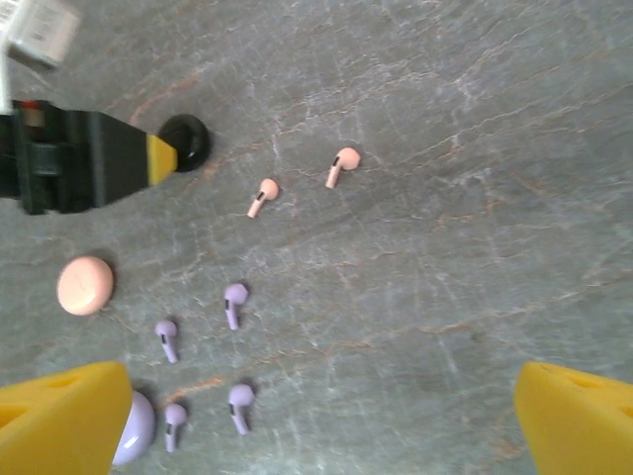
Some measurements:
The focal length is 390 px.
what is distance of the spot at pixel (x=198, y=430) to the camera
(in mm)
275 mm
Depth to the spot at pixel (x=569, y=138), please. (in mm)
244 mm
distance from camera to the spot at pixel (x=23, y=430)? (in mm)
63 mm
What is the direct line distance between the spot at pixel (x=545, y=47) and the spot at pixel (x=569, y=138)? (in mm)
69 mm
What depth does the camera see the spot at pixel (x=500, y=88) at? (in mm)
265 mm
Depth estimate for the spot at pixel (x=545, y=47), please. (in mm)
262 mm
